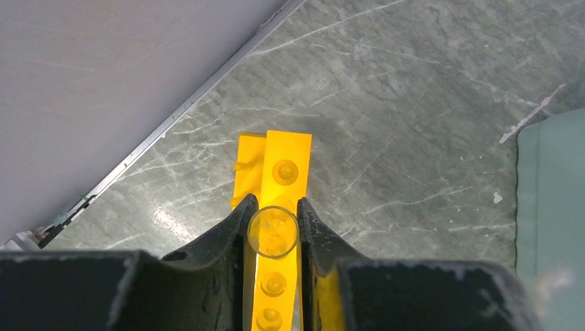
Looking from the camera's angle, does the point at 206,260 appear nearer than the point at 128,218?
Yes

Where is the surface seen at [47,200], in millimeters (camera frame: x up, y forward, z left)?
(-36, 318, 264)

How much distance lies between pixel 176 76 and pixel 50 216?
0.220 metres

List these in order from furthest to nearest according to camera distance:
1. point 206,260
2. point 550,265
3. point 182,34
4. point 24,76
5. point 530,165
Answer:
point 530,165
point 550,265
point 182,34
point 24,76
point 206,260

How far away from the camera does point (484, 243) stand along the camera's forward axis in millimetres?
348

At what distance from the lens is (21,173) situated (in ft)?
0.825

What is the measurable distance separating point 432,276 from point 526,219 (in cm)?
38.7

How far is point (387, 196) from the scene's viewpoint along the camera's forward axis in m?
0.346

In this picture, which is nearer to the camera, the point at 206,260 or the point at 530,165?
the point at 206,260

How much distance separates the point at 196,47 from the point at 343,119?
17.5cm

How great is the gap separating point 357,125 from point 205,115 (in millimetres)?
176

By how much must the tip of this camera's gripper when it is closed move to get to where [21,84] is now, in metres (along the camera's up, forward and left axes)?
(0.069, 0.035, 0.163)

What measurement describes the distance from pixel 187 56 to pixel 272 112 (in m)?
0.105

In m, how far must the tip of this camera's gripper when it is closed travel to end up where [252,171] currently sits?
0.131

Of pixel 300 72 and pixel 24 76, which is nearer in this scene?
pixel 24 76

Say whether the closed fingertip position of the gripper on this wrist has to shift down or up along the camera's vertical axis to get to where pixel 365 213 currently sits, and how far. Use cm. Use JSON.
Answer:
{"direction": "down", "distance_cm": 3.6}

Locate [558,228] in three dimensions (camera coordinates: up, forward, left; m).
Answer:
(-0.059, 0.282, -0.255)

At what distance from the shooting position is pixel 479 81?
348mm

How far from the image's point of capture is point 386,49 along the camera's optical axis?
34.7cm

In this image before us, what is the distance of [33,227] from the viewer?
0.337 m

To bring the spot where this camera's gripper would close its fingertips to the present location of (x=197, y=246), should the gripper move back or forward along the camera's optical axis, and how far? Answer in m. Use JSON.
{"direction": "back", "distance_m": 0.064}

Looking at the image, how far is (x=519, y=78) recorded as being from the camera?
0.349m

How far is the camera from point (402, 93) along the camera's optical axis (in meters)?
0.347

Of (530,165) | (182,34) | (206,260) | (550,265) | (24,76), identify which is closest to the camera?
(206,260)

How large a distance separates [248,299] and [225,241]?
0.036 metres

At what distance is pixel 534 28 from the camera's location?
13.77 inches

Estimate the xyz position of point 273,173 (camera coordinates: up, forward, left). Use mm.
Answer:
(-4, 198, 12)
